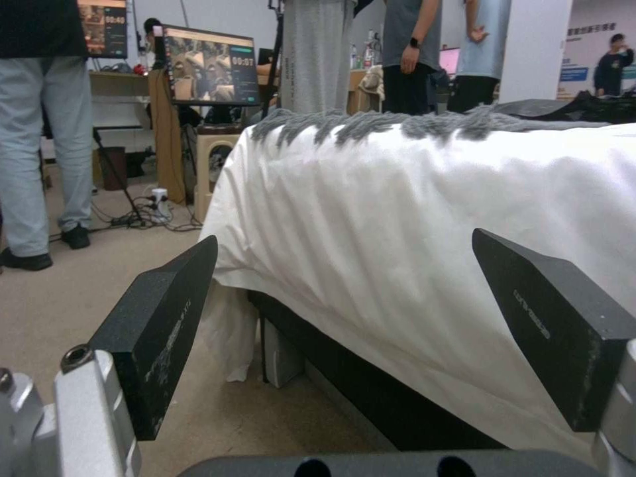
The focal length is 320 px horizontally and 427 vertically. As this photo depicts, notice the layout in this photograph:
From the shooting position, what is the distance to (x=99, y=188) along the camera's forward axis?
2.459 m

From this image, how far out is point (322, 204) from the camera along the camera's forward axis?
17.41 inches

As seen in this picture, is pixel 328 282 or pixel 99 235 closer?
pixel 328 282

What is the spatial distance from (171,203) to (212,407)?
5.525 feet

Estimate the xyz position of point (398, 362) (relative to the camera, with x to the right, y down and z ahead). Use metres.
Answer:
(0.099, 0.113, 0.392)

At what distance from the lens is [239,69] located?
212.7 centimetres

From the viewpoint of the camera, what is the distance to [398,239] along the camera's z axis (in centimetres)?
34.4

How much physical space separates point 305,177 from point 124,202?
86.04 inches

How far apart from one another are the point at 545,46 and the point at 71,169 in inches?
99.19

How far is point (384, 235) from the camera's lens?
359 mm

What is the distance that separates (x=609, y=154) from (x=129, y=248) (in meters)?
1.785

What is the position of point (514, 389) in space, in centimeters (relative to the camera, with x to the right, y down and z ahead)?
(16.9, 9.7, 27.3)

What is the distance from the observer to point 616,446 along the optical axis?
7.5 centimetres

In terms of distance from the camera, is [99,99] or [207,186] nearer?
[207,186]

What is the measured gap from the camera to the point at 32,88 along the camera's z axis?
1.378 m

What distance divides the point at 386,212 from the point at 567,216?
16.2cm

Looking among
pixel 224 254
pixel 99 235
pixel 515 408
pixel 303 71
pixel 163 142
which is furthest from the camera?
pixel 163 142

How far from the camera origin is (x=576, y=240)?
0.233 meters

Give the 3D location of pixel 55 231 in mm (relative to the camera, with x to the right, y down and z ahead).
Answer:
(-1425, -34, 1743)

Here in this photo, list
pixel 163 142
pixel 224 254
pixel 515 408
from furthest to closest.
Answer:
pixel 163 142 > pixel 224 254 > pixel 515 408

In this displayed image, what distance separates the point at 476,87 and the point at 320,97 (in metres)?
1.324

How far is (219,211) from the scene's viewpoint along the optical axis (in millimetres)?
642

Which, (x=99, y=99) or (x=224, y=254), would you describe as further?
(x=99, y=99)
